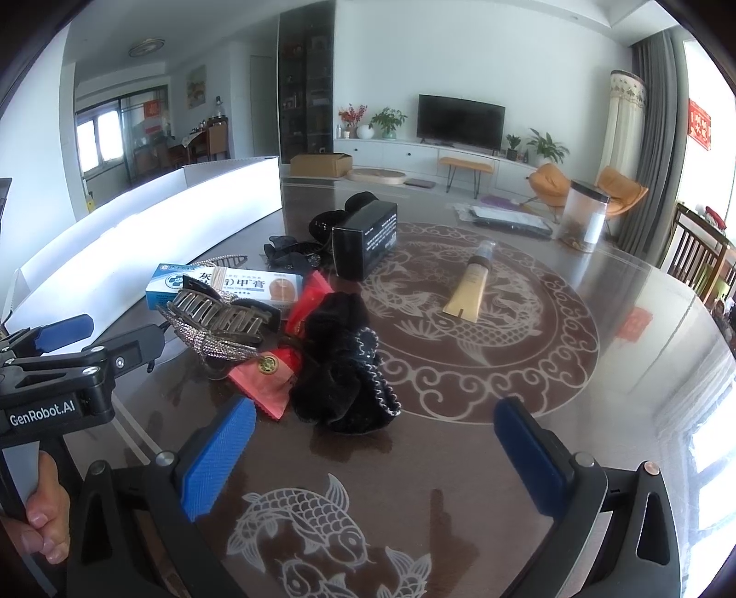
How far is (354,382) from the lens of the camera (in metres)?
0.156

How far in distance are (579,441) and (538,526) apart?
7.5cm

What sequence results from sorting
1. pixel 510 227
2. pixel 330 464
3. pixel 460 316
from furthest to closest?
pixel 510 227
pixel 460 316
pixel 330 464

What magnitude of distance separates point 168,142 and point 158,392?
5711 millimetres

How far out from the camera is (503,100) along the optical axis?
195.3 centimetres

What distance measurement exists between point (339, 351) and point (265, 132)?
492.4cm

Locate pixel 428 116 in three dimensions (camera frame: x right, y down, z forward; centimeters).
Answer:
(57.2, -205.7, 234.6)

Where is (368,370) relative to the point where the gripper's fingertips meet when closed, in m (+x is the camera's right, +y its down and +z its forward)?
(-0.004, -0.005, 0.034)

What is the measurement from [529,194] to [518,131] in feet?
2.178

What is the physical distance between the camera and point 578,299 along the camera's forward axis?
290 millimetres

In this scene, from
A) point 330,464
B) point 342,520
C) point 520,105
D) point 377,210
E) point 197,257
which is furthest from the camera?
point 520,105

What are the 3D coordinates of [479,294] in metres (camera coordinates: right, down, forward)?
(0.107, -0.022, 0.271)

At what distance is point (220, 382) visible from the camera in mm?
191

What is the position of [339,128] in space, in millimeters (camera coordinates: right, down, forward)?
(-396, -2176, 2752)

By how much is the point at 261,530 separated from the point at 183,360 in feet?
0.520

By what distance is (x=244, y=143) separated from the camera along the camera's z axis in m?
3.625

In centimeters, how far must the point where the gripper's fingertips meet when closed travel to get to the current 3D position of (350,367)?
3.6

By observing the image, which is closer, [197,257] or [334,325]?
[334,325]

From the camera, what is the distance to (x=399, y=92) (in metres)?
2.317

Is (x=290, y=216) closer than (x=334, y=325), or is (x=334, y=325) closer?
(x=334, y=325)

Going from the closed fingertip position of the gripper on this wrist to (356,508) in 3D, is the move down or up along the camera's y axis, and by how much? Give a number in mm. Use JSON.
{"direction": "down", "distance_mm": 70}

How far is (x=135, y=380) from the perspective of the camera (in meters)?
0.180

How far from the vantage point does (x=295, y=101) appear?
2670mm

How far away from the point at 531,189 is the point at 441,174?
919mm

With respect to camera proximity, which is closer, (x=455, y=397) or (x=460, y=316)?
(x=455, y=397)

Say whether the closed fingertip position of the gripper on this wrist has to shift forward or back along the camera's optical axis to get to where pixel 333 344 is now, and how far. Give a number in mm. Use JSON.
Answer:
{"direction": "forward", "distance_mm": 44}

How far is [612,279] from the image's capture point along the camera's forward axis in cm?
34.1
